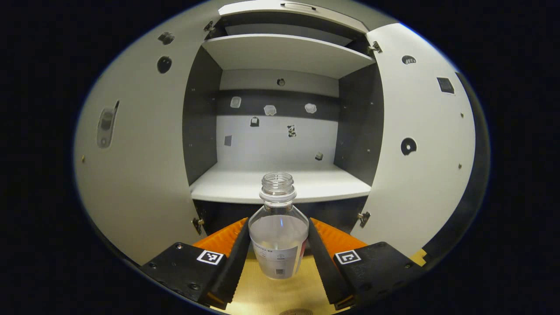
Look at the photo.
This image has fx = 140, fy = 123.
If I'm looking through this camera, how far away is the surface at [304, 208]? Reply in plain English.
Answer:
It's 487 mm away.
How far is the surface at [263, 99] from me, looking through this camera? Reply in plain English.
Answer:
About 459 mm.
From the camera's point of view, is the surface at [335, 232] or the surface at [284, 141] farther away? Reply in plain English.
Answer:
The surface at [284, 141] lies farther out.
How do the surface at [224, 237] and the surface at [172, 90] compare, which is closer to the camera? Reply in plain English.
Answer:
That's the surface at [224, 237].
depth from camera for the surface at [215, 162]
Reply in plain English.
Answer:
Approximately 490 mm.
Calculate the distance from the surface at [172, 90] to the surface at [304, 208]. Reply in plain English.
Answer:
Estimated: 547 mm.
